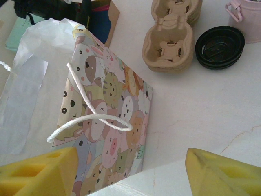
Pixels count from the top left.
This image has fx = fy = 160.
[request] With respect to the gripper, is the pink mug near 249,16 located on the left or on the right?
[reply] right
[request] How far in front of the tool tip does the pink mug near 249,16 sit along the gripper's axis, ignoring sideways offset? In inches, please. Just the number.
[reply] 9.8
